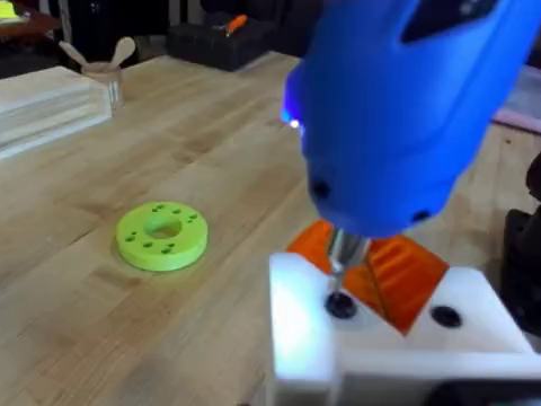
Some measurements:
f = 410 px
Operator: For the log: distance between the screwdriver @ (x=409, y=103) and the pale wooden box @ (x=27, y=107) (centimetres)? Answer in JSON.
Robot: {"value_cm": 57.8}
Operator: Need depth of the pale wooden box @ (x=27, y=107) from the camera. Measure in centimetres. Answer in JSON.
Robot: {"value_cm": 52.7}
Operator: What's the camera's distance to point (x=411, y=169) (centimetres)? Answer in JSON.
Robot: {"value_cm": 8.4}
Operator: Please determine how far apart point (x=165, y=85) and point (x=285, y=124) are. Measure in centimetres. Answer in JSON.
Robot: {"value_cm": 25.0}
